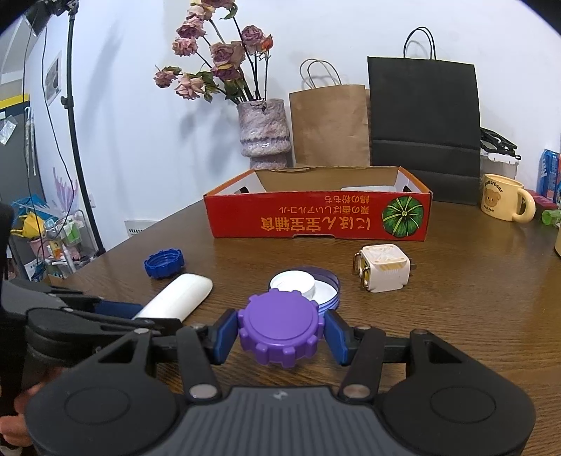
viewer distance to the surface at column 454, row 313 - 0.197 meters
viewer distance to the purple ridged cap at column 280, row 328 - 0.131 meters
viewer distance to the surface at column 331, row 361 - 0.176 meters
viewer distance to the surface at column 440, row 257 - 0.288 meters
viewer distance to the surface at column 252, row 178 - 0.548 meters
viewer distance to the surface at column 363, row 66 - 0.517 meters
